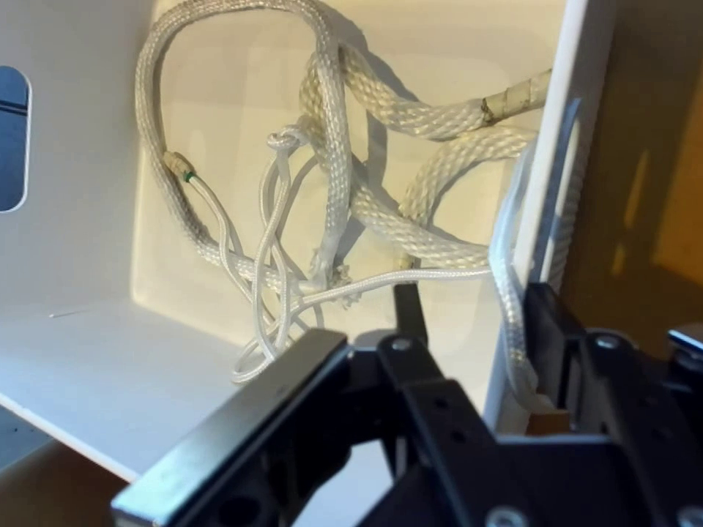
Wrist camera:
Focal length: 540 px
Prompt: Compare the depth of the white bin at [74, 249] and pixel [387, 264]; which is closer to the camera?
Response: Pixel [387, 264].

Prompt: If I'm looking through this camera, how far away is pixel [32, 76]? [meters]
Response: 0.384 meters.

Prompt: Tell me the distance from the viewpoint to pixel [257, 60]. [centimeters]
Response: 41.5 centimeters.

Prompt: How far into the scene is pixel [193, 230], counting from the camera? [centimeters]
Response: 44.2 centimeters.

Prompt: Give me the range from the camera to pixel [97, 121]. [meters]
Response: 0.432 meters.

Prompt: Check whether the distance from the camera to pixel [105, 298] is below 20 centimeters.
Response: No.

